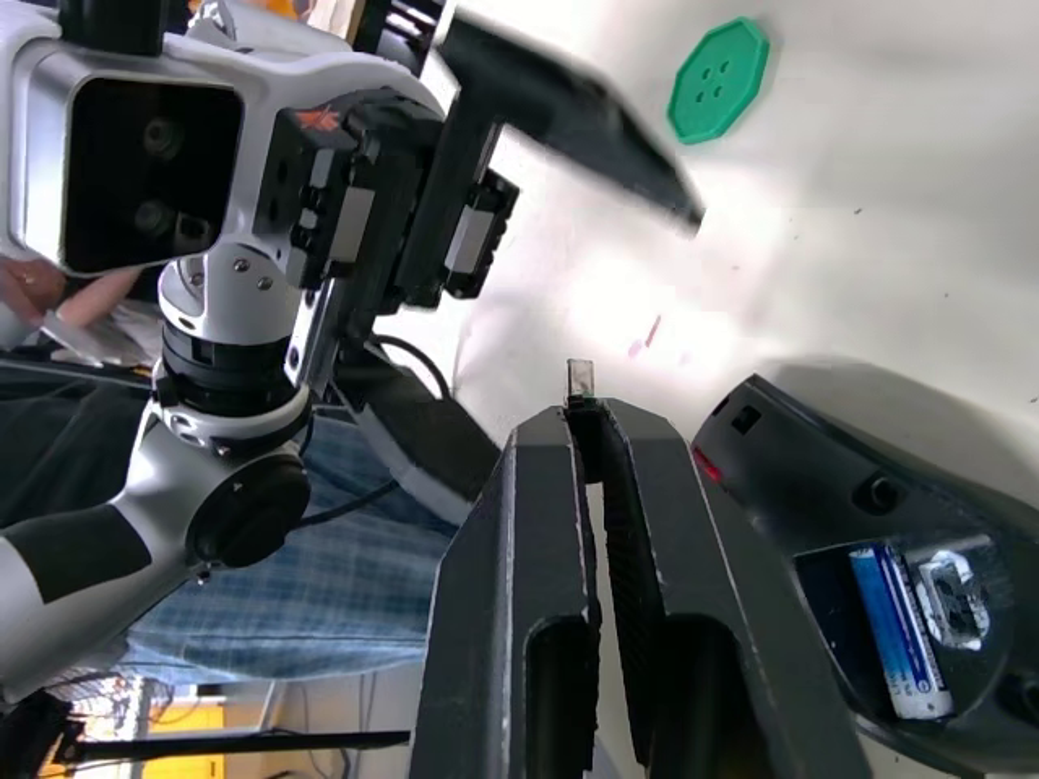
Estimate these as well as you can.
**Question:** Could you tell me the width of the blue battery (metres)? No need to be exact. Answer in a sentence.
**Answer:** It's about 0.01 m across.

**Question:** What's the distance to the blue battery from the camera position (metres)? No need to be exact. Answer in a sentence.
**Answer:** That's 0.13 m.

